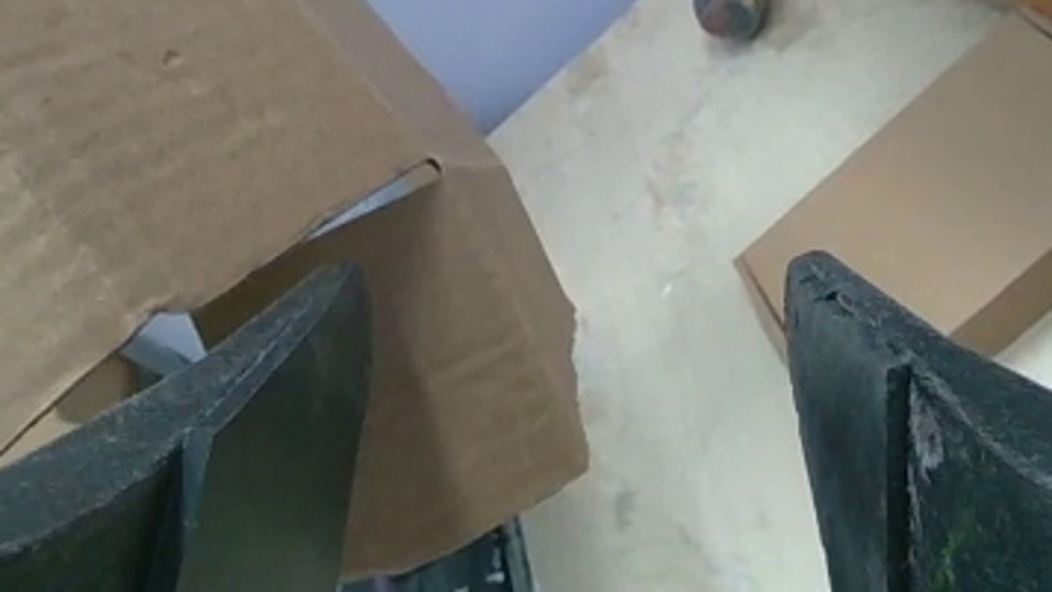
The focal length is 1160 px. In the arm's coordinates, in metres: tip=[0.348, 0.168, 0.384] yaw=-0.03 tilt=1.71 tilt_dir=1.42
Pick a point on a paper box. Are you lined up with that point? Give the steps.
Paper box: at (1024, 169)
Going straight down, the gripper lands: below the image
Error right in the image: about -0.004 m
Error up in the image: about 0.290 m
Image right, in the arm's axes = (cos(yaw), sin(yaw)) = (cos(-0.03), sin(-0.03)) = (1.000, -0.030)
Image up, in the arm's axes = (-sin(yaw), cos(yaw)) = (0.030, 1.000)
Move = error right * image right + error up * image up = -0.004 * (1.000, -0.030) + 0.290 * (0.030, 1.000) = (0.005, 0.290) m
New position = tip + move = (0.348, 0.168) + (0.005, 0.290) = (0.353, 0.458) m
Distance to move = sqrt(0.005^2 + 0.290^2) = 0.290 m
Lined up (within 0.02 m)? 0.290 >= 0.02, so no
